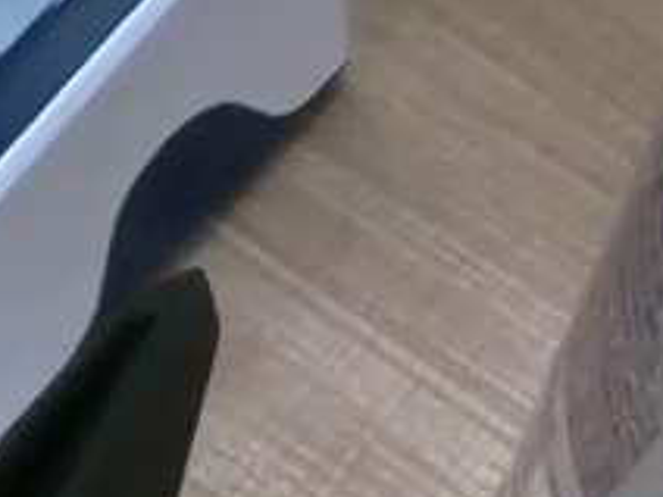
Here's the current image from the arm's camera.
Could you estimate how far point x=451, y=264 is from the camera? 21.2 cm.
Give an estimate of the distance between point x=283, y=436 and point x=336, y=476. 1.3 cm.
please estimate depth for point x=351, y=292 20.9 cm.
Estimate the real-world distance between point x=442, y=361 and point x=451, y=264. 2.2 cm.
Any idea how far point x=351, y=292 is from point x=411, y=414? 2.8 cm.
